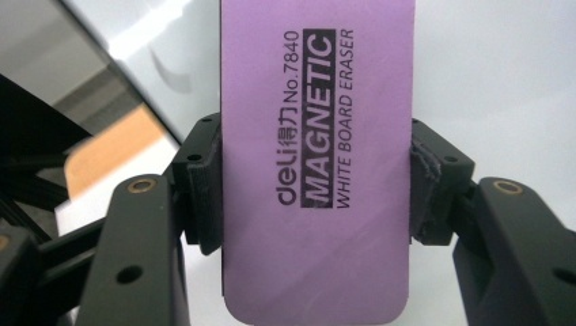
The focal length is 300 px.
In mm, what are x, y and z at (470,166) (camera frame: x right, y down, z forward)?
(49, 1, 79)

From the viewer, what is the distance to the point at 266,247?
93 millimetres

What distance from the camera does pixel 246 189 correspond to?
0.303 ft

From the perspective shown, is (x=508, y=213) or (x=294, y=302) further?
(x=294, y=302)

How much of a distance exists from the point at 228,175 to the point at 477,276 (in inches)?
2.84

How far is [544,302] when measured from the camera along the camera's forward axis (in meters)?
0.05

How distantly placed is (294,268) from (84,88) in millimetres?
1674

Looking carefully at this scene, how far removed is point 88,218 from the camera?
0.32 meters

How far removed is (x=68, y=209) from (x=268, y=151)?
0.35 m

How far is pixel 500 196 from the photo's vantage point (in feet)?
0.23

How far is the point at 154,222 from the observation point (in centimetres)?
6.4

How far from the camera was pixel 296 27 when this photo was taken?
9.0 cm

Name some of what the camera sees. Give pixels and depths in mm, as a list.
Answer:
- eraser (315, 163): 92 mm

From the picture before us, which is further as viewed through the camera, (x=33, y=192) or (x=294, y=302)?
(x=33, y=192)

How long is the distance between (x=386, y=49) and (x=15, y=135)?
1380mm

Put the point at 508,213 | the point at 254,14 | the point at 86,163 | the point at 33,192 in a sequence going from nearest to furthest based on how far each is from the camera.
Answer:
the point at 508,213, the point at 254,14, the point at 86,163, the point at 33,192

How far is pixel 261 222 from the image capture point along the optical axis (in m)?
0.09

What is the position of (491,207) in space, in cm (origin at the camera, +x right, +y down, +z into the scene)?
(4.7, 1.0, 6.8)
